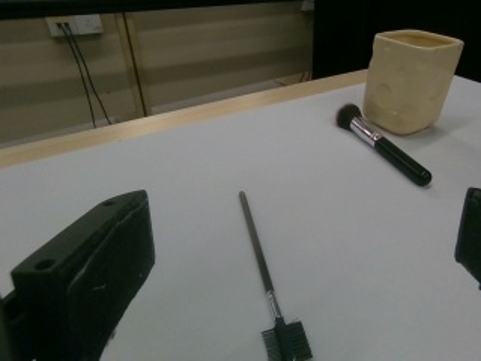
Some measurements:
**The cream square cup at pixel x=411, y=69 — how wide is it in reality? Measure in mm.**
95mm

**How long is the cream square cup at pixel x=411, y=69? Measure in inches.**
5.4in

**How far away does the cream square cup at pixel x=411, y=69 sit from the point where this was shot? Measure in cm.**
36.3cm

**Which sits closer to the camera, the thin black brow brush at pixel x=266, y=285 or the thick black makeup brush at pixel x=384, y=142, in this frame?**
the thin black brow brush

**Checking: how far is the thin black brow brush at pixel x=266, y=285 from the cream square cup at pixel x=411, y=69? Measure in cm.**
28.7cm

